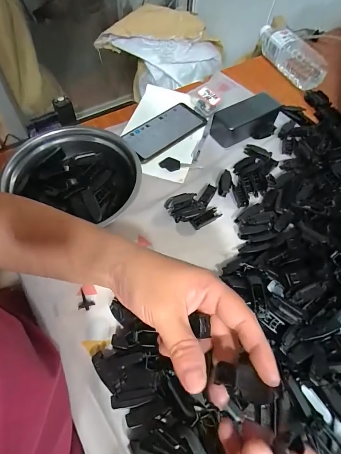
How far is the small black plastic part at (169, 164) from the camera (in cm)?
49.4
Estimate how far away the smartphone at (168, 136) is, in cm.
52.8
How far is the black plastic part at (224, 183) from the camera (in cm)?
47.2
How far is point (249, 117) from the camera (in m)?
0.50
